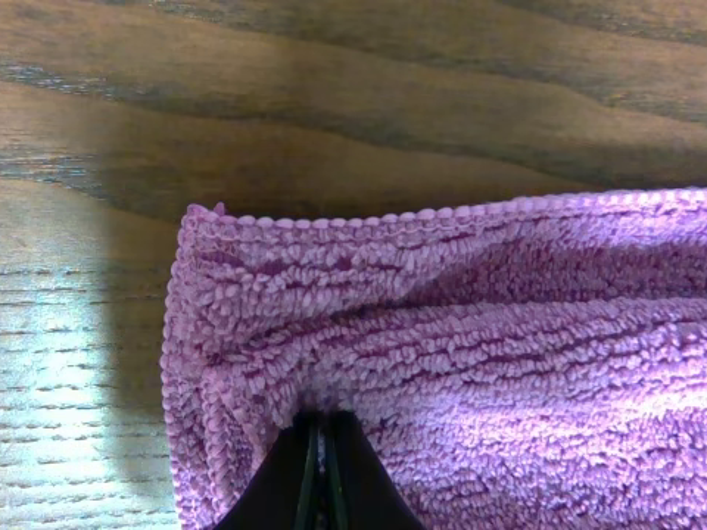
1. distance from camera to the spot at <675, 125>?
0.096 metres
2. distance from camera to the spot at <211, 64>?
0.075 metres
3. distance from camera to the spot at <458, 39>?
0.083 metres
